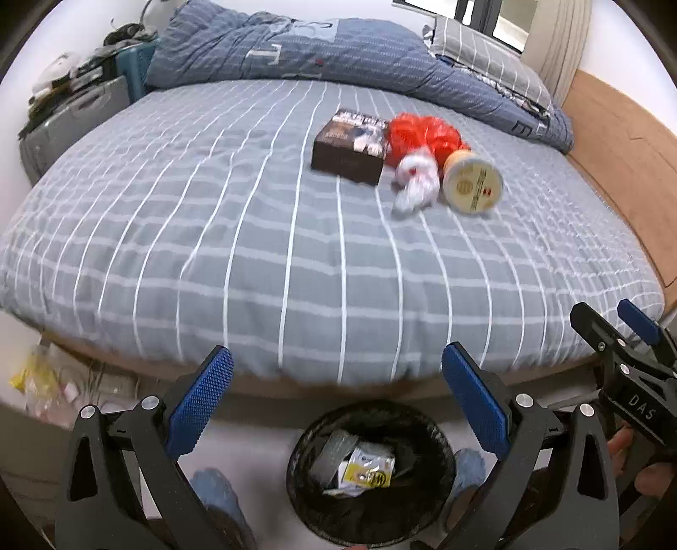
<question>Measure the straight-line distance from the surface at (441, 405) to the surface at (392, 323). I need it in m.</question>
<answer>around 0.588 meters</answer>
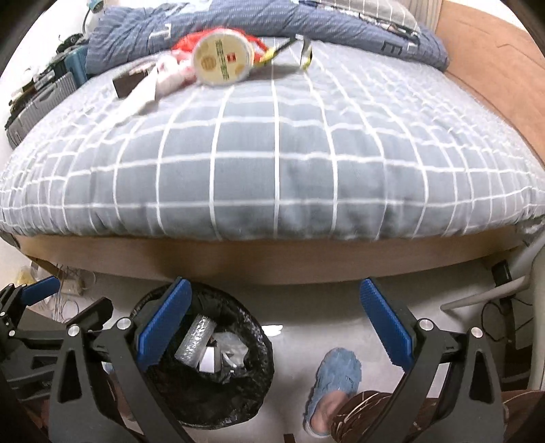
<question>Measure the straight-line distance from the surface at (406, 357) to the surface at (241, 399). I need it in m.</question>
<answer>around 0.328 meters</answer>
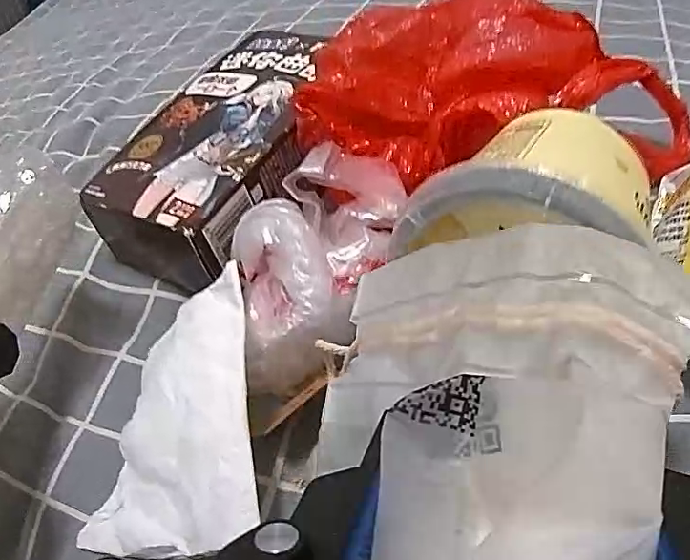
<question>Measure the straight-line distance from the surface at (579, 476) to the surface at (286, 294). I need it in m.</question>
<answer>around 0.130 meters</answer>
